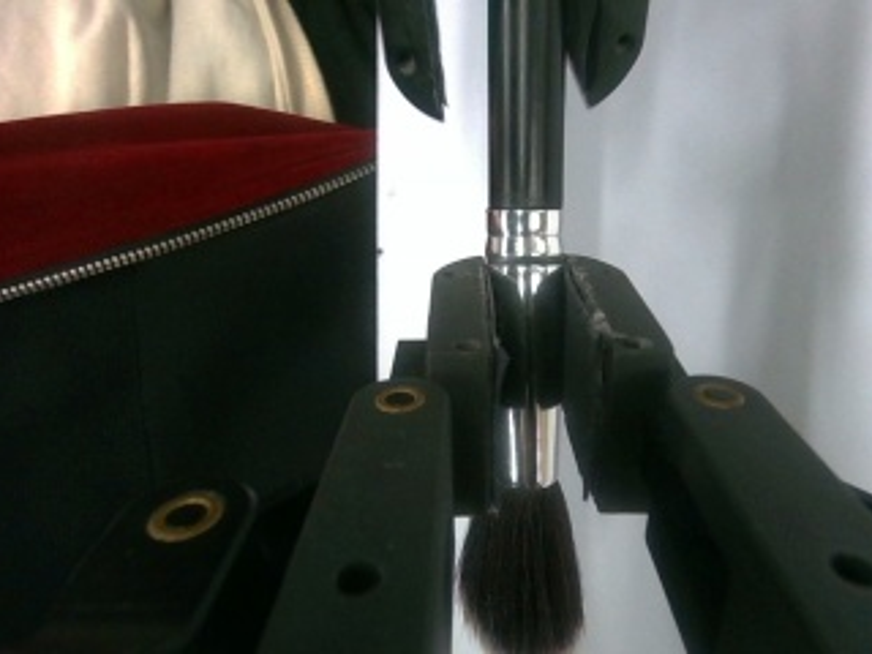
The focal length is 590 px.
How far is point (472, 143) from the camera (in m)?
0.17
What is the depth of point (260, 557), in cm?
5.8
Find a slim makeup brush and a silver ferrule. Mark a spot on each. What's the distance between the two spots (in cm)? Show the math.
Slim makeup brush: pixel (519, 587), depth ≈ 9.0 cm
Silver ferrule: pixel (524, 252), depth ≈ 8.5 cm
Gap across the image ≈ 5.0 cm
Depth gap = 9.0 - 8.5 = 0.5 cm
Total distance = √(gap across the image² + depth gap²) = √(5.0² + 0.5²) = 5.0 cm
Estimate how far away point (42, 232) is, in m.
0.18
